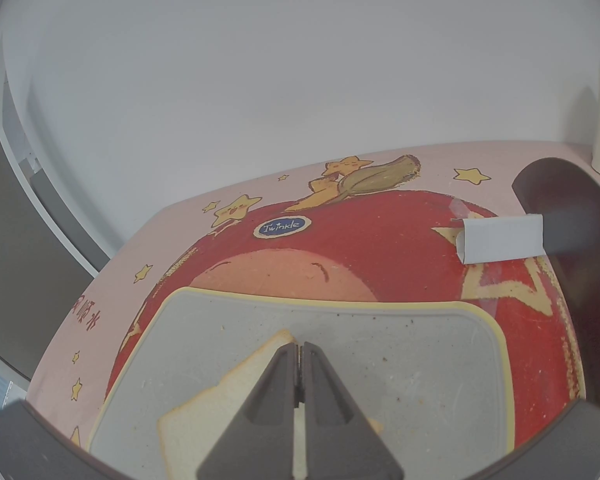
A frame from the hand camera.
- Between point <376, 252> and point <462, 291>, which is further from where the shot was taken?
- Point <376, 252>.
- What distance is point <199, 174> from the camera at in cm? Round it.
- Point <199, 174> sits about 40 cm away.
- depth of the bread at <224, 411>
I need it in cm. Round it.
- Depth: 8 cm.
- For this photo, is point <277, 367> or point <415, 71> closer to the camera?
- The nearer one is point <277, 367>.
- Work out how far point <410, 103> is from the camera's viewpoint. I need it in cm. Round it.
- Its depth is about 23 cm.
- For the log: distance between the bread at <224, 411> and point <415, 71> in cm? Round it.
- 39 cm or so.
